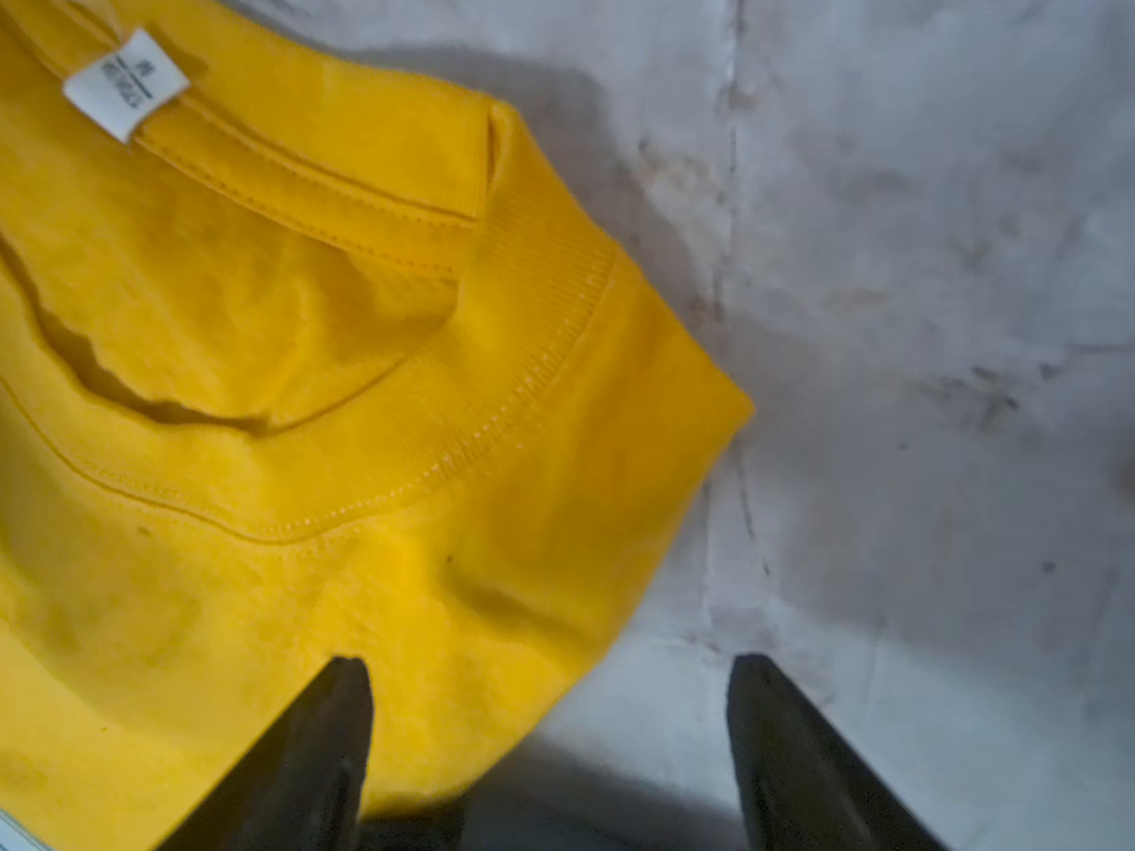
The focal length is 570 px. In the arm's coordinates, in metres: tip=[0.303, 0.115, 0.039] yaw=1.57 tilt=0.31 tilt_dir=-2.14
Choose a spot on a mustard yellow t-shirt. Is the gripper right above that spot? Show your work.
Mustard yellow t-shirt: pixel (238, 396)
Spot straight below the gripper: (587, 582)
Error right in the image ~ -0.067 m
Error up in the image ~ 0.037 m
Image right, in the arm's axes = (cos(yaw), sin(yaw)) = (cos(1.57), sin(1.57)) = (0.001, 1.000)
Image up, in the arm's axes = (-sin(yaw), cos(yaw)) = (-1.000, 0.001)
Move = error right * image right + error up * image up = -0.067 * (0.001, 1.000) + 0.037 * (-1.000, 0.001) = (-0.037, -0.067) m
Target = tip + move = (0.303, 0.115) + (-0.037, -0.067) = (0.266, 0.048) m
Distance to move = sqrt((-0.037)**2 + (-0.067)**2) = 0.077 m
Lined up (within 0.02 m)? 0.077 >= 0.02, so no
